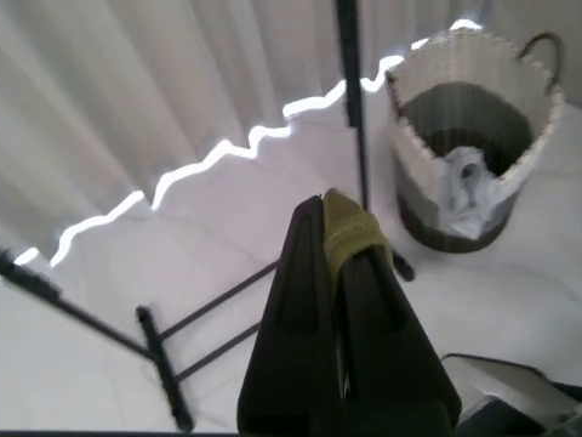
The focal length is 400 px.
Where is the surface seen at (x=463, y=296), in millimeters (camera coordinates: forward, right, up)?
(1059, 467, -212)

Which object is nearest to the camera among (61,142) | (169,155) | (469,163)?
(469,163)

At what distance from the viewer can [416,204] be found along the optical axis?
1007 millimetres

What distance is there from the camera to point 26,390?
1134 mm

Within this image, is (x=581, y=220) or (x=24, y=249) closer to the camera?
(x=581, y=220)

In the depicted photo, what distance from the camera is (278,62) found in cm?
139.7

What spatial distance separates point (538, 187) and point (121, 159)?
133.9 centimetres

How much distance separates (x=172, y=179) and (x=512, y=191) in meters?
1.129

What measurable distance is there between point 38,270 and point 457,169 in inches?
54.38

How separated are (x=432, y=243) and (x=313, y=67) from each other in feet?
2.635

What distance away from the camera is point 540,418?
636 mm

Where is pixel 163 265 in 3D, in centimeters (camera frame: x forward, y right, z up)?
(130.2, -42.1, -15.5)

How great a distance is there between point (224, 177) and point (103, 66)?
1.764 ft

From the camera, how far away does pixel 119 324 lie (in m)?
1.204

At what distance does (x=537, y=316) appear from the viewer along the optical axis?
3.261 feet

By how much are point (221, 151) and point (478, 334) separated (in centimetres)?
105.9

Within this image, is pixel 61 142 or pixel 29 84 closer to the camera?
pixel 29 84

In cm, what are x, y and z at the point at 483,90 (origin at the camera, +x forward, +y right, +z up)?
(106.1, 52.2, 34.6)

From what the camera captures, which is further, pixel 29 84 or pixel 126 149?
pixel 126 149

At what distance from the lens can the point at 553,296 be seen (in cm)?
101.3

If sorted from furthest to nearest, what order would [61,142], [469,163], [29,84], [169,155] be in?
[169,155] → [61,142] → [29,84] → [469,163]

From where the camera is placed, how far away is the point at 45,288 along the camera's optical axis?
2.332 ft

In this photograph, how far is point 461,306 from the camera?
1045 mm
